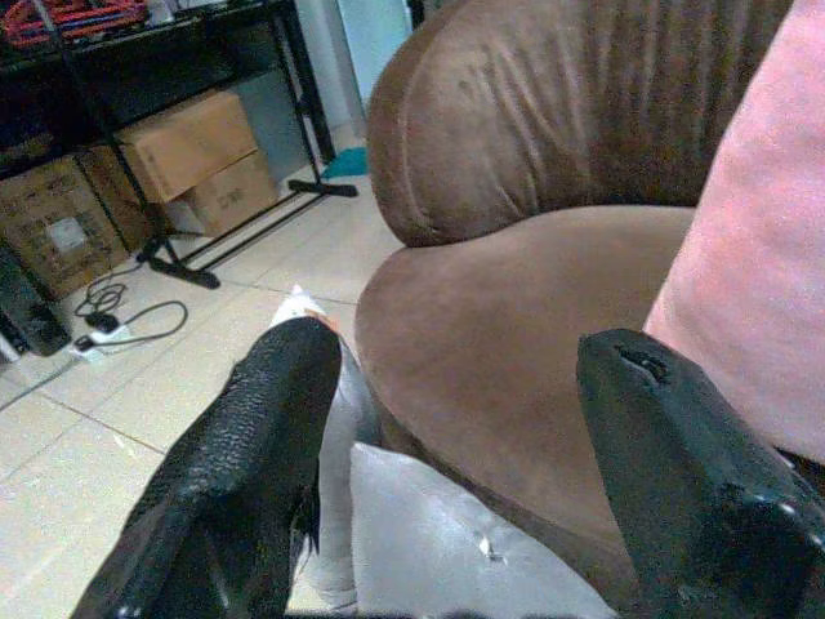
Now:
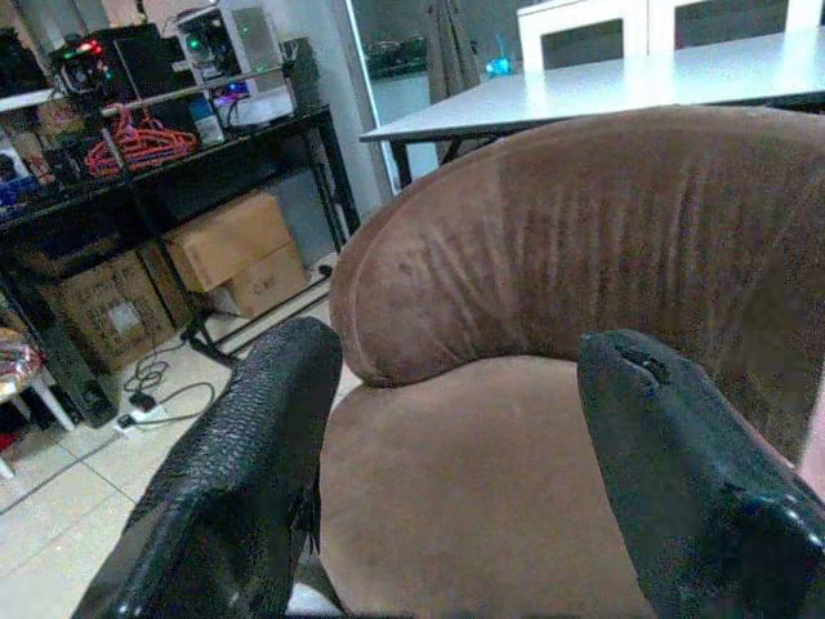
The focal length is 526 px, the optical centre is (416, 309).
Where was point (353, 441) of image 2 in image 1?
[420, 293]
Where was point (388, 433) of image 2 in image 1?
[465, 279]
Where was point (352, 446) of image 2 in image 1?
[420, 298]
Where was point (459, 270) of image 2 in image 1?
[527, 93]
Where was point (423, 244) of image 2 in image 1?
[485, 58]
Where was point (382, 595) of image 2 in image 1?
[516, 442]
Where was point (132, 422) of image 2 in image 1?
[91, 344]
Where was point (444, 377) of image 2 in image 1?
[507, 228]
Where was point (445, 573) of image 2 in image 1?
hidden
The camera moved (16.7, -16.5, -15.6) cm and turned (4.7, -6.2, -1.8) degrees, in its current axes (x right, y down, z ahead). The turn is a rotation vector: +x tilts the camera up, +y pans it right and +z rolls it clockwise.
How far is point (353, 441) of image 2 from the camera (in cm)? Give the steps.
In image 1: (420, 293)
Lens distortion: small
With the camera's turn undone = (420, 293) rotated by (-4.7, 6.2, 1.8) degrees = (477, 337)
Disparity in x = 477 − 353 = 124 px
Pixels from centre = 477 − 416 = 61 px
Depth = (focal length × move right − pixels from centre × move ahead) / disparity = (526 × 16.7 − 61 × (-15.6)) / 124 = (8784.2 − (-951.6)) / 124 = 9735.8 / 124 = 78.5 cm
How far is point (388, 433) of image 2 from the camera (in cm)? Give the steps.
In image 1: (465, 279)
Lens distortion: small
With the camera's turn undone = (465, 279) rotated by (-4.7, 6.2, 1.8) degrees = (523, 325)
Disparity in x = 523 − 388 = 135 px
Pixels from centre = 523 − 416 = 107 px
Depth = (focal length × move right − pixels from centre × move ahead) / disparity = (526 × 16.7 − 107 × (-15.6)) / 135 = (8784.2 − (-1669.2)) / 135 = 10453.4 / 135 = 77.4 cm
